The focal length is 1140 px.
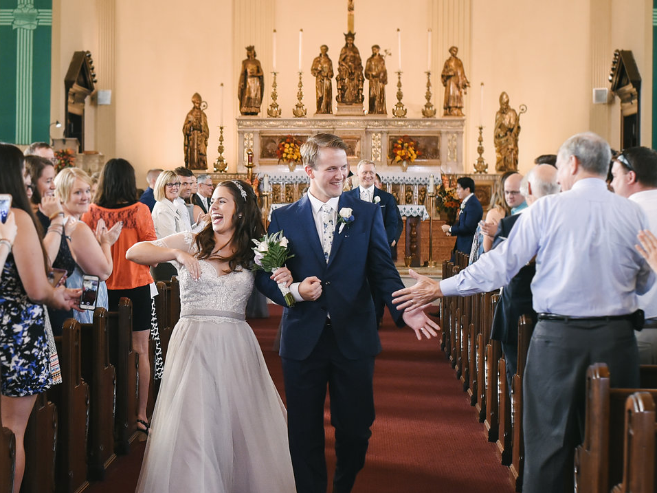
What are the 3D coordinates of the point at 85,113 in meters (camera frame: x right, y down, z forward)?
(-3.75, -2.05, 17.32)

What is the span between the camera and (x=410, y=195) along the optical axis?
18.3 meters

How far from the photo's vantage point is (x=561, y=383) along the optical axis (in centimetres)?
478

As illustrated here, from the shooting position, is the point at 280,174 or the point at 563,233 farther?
the point at 280,174

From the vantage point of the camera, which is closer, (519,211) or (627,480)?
(627,480)

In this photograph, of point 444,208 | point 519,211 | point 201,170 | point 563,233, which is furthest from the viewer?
point 201,170

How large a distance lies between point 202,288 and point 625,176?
7.06 feet

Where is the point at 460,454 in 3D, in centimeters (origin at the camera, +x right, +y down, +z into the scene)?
(82, 130, 730)

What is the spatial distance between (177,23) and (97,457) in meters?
14.3

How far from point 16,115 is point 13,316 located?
1151cm

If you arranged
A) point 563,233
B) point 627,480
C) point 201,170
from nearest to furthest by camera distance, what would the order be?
point 627,480 → point 563,233 → point 201,170

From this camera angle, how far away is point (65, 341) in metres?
5.71

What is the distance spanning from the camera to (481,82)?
66.2 feet

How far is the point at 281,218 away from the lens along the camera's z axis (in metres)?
5.23

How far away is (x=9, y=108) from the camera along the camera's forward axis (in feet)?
51.2

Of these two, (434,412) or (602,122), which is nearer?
(434,412)

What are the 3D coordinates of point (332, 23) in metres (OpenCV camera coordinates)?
(0.08, -4.08, 20.73)

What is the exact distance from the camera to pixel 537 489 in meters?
4.84

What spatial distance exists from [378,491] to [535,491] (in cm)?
164

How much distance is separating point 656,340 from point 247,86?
14.3 meters

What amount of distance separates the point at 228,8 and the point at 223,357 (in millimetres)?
15794

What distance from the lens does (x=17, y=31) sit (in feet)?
50.8

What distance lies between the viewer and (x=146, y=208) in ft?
23.1
